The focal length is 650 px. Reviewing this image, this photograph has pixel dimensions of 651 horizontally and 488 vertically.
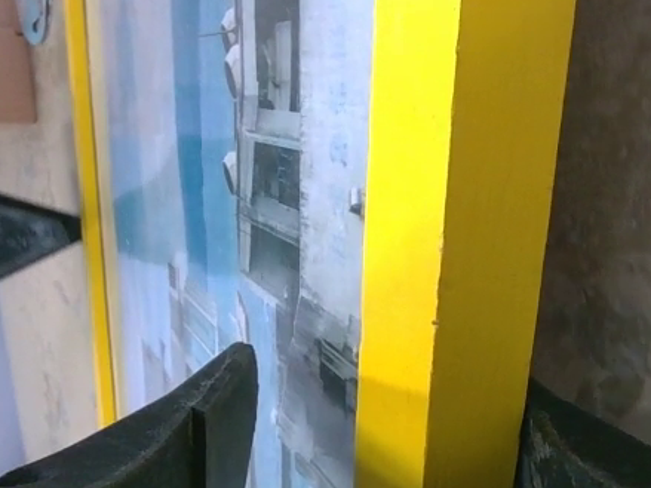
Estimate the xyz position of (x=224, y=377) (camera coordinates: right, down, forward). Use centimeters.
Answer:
(-1.8, 2.5, 11.8)

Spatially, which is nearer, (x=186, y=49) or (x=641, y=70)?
(x=641, y=70)

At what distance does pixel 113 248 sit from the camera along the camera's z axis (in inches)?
13.88

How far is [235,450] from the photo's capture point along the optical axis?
0.121 m

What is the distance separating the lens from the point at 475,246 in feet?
0.306

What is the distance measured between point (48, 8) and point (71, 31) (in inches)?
3.13

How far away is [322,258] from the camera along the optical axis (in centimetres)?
15.1

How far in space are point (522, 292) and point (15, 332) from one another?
71.7cm

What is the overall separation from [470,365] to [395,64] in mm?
47

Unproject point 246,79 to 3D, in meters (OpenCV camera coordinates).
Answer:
(-0.022, -0.047, 0.193)

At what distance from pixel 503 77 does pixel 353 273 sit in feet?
0.193

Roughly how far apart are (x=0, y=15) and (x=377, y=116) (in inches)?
18.99

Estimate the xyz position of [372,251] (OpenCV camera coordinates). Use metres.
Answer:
(0.008, 0.001, 0.106)

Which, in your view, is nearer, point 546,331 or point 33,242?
point 546,331

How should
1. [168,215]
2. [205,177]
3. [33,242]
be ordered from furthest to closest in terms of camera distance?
1. [33,242]
2. [168,215]
3. [205,177]

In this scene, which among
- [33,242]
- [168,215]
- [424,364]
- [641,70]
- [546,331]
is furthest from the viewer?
[33,242]

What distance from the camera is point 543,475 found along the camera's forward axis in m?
0.084

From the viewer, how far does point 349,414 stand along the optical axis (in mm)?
141

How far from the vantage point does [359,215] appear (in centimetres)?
13.5

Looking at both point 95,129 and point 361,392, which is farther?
point 95,129

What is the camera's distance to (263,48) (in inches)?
7.18

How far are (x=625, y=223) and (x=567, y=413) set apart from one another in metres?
0.055

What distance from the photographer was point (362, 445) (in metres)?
0.110
